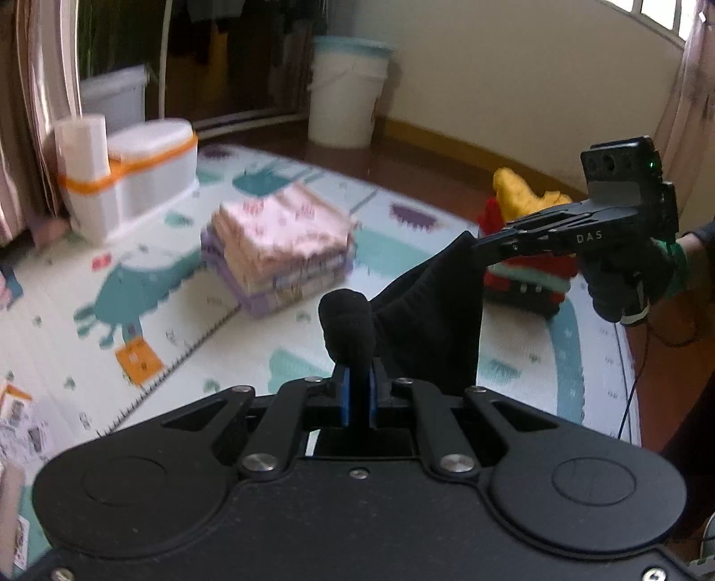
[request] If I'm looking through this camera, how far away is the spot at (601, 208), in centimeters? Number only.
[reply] 21
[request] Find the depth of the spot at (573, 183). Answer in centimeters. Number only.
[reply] 121
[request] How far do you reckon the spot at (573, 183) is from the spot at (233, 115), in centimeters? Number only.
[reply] 158
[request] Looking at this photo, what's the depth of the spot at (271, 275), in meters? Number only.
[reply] 0.49
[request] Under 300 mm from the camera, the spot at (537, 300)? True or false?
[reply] False
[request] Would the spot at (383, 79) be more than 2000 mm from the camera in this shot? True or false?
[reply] False
